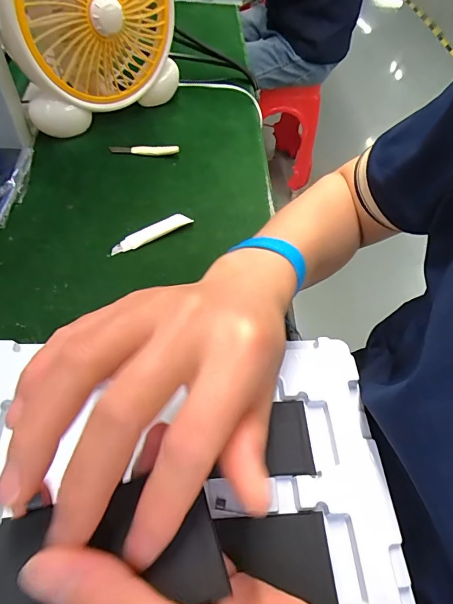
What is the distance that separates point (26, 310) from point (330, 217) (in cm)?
28.0

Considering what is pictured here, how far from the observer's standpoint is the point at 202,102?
57.9cm

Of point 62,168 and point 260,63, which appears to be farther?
point 260,63

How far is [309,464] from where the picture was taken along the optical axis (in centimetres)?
25.4

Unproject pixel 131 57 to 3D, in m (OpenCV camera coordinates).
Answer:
(-0.129, -0.332, 0.526)

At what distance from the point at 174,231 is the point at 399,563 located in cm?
33.6

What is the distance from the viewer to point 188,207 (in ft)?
1.456

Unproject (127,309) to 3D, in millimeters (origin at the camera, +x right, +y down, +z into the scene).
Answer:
(-41, 3, 159)

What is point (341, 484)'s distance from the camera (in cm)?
24.3

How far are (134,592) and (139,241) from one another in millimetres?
329

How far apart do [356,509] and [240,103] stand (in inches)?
21.99

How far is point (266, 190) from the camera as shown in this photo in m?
0.477

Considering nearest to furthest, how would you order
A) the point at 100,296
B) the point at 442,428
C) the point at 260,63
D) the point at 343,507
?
the point at 442,428, the point at 343,507, the point at 100,296, the point at 260,63

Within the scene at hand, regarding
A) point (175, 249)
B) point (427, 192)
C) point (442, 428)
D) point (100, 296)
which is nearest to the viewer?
point (442, 428)

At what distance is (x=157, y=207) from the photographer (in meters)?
0.433

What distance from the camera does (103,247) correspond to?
0.398 metres

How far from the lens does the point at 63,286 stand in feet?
1.206

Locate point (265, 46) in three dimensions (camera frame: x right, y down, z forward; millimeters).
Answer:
(118, -765, 1162)

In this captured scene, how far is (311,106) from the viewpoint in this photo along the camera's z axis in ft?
4.628

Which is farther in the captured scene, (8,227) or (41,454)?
(8,227)

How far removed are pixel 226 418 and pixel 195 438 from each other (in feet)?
0.043

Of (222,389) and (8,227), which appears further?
(8,227)

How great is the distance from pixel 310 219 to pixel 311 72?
1.133 m
